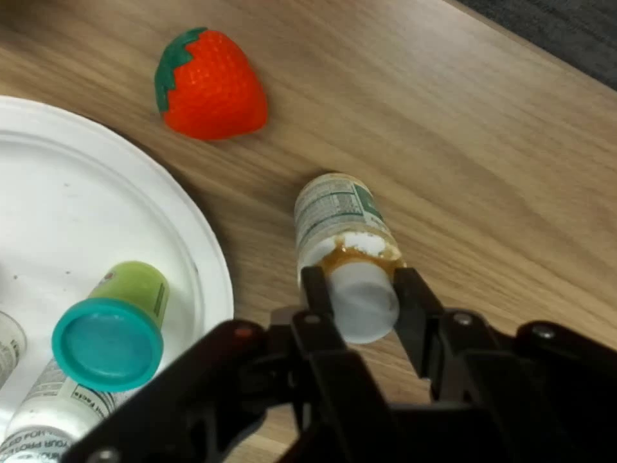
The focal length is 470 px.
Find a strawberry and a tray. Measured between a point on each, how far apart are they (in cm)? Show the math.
Strawberry: pixel (214, 87), depth ≈ 18.7 cm
Tray: pixel (54, 168), depth ≈ 24.0 cm
Gap in the image plane ≈ 9.2 cm
Depth gap = 24.0 − 18.7 = 5.3 cm
Straight-line distance = √(gap in the image plane² + depth gap²) = √(9.2² + 5.3²) = 10.6 cm
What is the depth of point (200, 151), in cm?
23.9
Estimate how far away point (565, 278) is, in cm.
27.7
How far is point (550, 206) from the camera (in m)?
0.257
